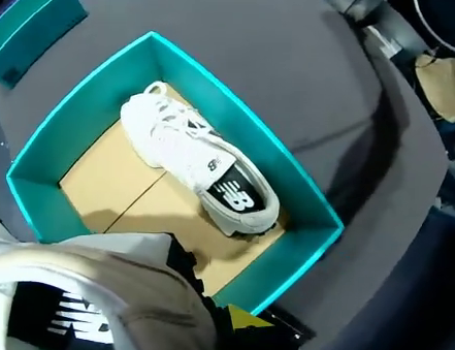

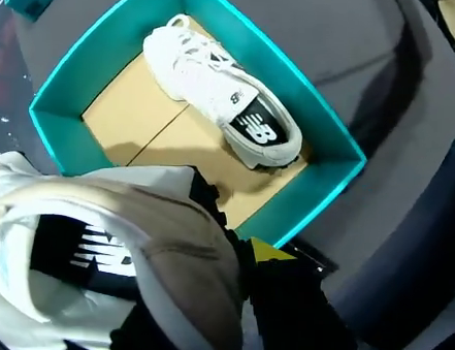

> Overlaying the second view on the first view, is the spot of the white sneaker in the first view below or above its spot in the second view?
below
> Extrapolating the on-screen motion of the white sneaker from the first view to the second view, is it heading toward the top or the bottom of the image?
the top
